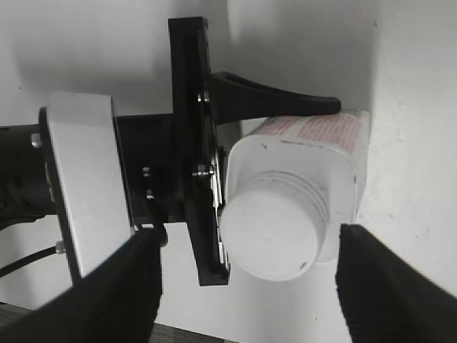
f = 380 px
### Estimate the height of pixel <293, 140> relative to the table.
It's 84 millimeters up.

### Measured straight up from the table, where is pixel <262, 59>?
It's 0 millimeters up.

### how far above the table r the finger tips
I'd estimate 143 millimeters.

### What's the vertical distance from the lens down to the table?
It's 236 millimeters up.

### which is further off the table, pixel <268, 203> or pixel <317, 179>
Pixel <268, 203> is higher.

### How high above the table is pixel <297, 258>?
Its height is 121 millimeters.

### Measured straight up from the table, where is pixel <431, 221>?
Its height is 0 millimeters.

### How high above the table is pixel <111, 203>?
Its height is 132 millimeters.

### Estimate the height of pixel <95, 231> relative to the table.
It's 137 millimeters up.

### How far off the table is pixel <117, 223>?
Its height is 132 millimeters.

